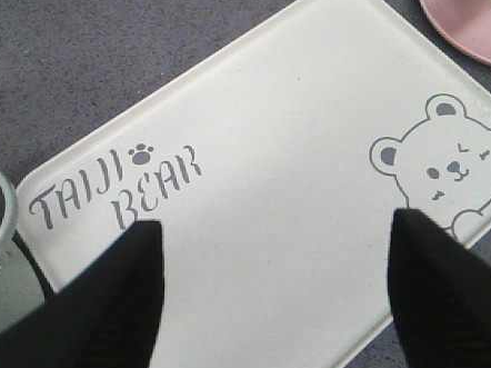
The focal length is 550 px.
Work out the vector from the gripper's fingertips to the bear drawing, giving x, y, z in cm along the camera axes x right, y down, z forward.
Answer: [15.0, 1.4, 34.3]
